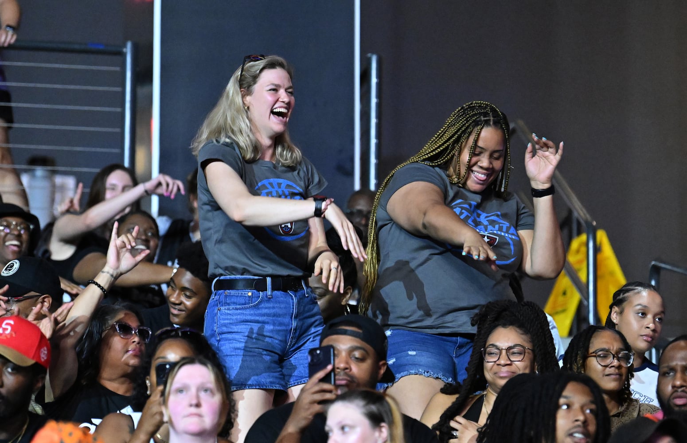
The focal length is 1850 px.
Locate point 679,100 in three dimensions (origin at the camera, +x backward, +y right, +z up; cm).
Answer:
(-1673, 304, 109)

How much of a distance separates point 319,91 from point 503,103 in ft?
15.0

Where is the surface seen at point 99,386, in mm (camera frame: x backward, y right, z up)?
(-8375, -1105, -744)

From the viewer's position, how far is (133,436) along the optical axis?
6457 millimetres

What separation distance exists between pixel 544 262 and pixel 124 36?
23.2 ft

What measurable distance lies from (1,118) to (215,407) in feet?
21.2

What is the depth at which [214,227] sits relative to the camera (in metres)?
6.73

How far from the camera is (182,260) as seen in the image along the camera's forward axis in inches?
393

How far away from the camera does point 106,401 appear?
8.20 m

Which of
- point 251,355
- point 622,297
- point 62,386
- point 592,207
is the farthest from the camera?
point 592,207

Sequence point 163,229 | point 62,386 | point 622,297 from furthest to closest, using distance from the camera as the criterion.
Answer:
point 163,229, point 622,297, point 62,386

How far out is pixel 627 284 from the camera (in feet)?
32.0

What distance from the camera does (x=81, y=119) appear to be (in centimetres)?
1750

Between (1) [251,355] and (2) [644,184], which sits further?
(2) [644,184]

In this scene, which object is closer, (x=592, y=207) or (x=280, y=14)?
(x=280, y=14)

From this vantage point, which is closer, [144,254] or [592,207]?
[144,254]

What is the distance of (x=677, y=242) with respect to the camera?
16562 millimetres

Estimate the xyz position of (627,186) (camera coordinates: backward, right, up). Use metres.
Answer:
(-16.72, 2.56, 0.32)

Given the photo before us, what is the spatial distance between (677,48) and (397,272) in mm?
10088

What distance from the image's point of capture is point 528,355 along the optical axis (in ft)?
23.9

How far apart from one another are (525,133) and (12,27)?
381 cm

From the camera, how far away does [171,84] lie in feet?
40.0

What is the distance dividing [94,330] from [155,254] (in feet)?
8.75
